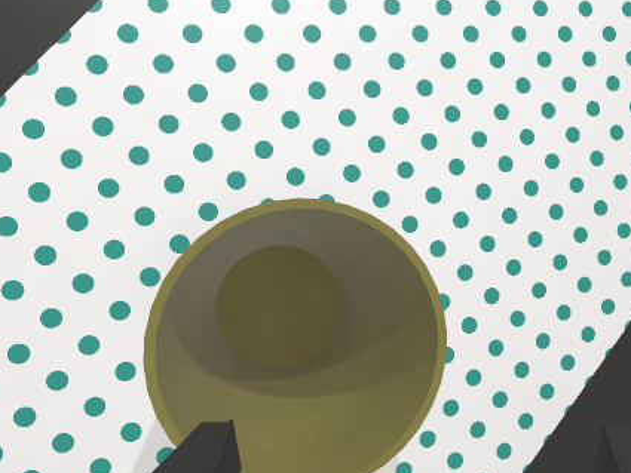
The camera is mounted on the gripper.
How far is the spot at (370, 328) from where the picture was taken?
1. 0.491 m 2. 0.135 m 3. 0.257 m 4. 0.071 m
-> 3.
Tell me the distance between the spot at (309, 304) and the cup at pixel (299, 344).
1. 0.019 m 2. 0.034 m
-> 1.
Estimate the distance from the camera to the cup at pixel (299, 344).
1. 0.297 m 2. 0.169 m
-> 1.
